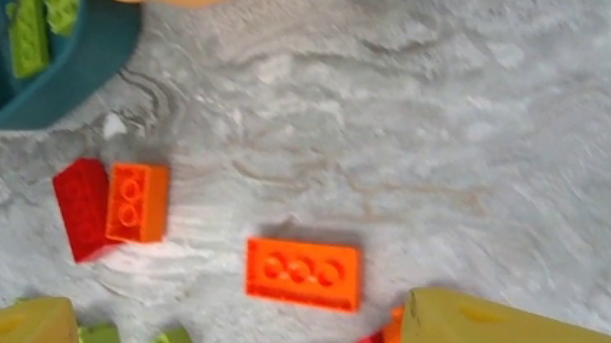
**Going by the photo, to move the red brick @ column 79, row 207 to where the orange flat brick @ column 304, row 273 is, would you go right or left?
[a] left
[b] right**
b

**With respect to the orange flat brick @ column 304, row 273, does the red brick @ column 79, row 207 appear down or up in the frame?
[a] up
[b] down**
a

